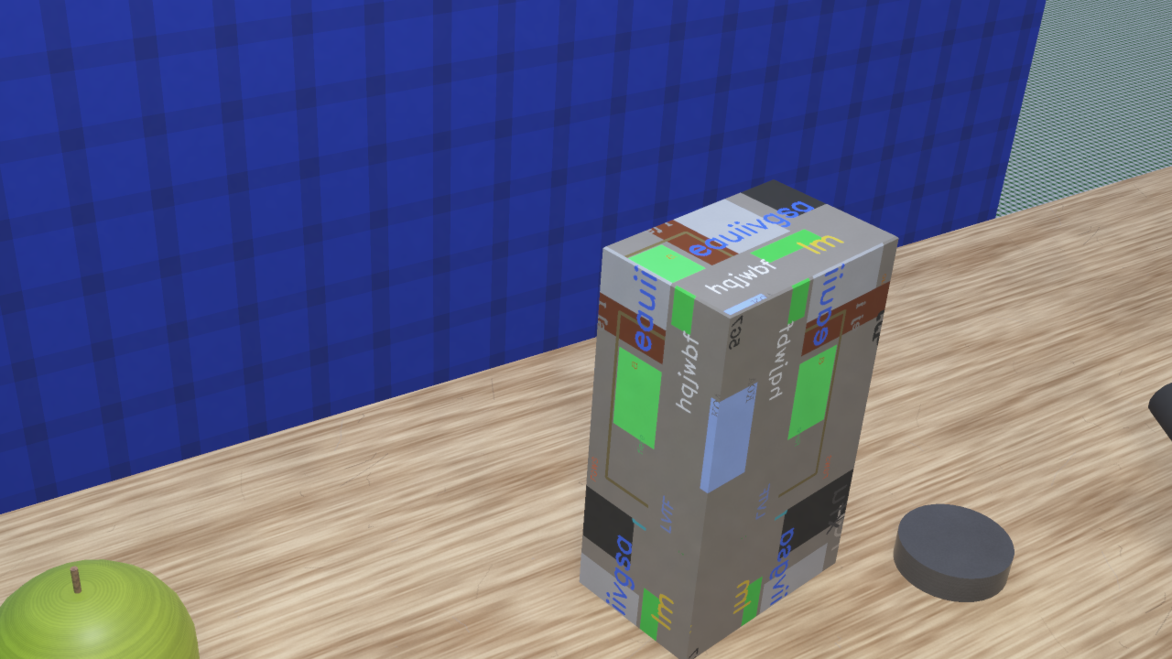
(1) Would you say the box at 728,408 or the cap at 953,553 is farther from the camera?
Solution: the cap
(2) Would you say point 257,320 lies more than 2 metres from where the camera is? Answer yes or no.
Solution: no
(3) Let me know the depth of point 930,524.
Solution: ~0.629 metres
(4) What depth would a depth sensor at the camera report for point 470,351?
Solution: ~1.081 metres
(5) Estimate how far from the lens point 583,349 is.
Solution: ~0.762 metres
